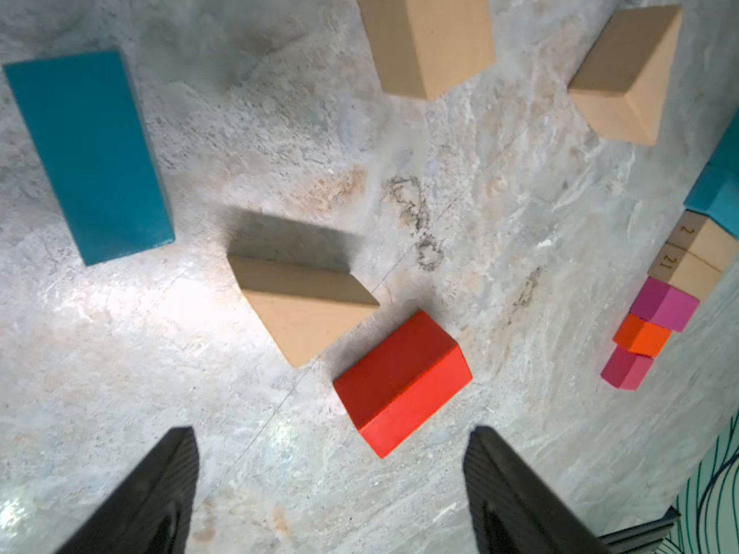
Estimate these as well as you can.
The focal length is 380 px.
tool tip to the red block near (x=411, y=373) - 0.088 meters
tool-frame planar gripper move to the teal block near (x=73, y=94) - left by 0.061 meters; up by 0.074 meters
tool tip to the teal block near (x=73, y=94) along axis - 0.032 meters
